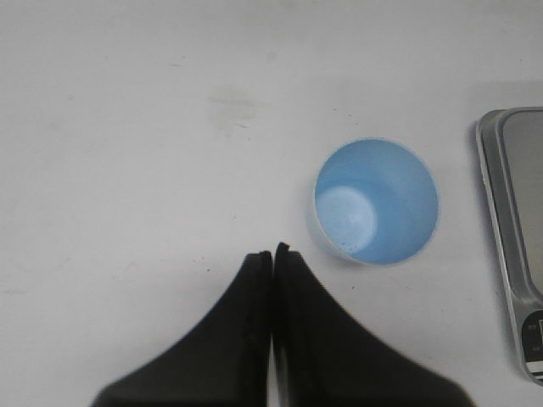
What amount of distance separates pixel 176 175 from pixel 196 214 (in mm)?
34

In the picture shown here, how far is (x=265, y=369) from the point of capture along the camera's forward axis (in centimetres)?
8.6

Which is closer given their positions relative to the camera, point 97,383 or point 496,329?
point 97,383

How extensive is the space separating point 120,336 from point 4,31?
25.8cm

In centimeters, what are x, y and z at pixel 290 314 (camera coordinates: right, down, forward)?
(0.4, 2.7, 8.7)

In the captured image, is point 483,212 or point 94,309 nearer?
point 94,309

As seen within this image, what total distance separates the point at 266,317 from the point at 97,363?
238mm

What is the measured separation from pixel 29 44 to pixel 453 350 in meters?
0.402

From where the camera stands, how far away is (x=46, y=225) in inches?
11.87

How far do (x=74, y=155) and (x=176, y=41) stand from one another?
0.125 m

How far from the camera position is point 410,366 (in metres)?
0.066

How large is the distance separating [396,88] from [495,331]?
0.672 feet

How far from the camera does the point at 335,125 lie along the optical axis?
0.343 m

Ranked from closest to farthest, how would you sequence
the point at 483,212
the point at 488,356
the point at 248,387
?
the point at 248,387, the point at 488,356, the point at 483,212

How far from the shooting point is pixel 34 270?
0.293 meters

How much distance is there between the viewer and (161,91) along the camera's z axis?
13.22 inches

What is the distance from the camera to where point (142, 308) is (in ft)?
0.961

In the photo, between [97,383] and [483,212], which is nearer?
[97,383]

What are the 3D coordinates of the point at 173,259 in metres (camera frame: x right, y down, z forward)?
(-0.072, 0.054, 0.303)

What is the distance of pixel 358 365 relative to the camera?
6.6cm

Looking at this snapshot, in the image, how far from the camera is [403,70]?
36.0cm

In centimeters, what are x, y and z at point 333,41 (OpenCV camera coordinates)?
(5.3, -12.4, 36.2)

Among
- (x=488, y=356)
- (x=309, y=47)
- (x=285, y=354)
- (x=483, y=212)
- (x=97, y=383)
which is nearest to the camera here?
(x=285, y=354)
